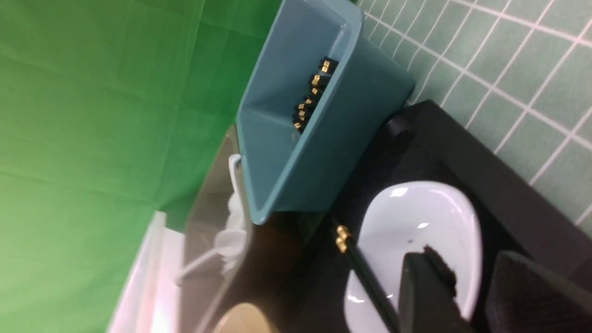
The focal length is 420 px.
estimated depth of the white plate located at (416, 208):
0.312 m.
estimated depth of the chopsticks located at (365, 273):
0.340 m.
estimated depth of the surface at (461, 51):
0.362 m.
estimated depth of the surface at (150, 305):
0.563 m.
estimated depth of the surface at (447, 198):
0.269 m.
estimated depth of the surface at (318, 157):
0.399 m.
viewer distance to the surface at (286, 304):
0.495 m.
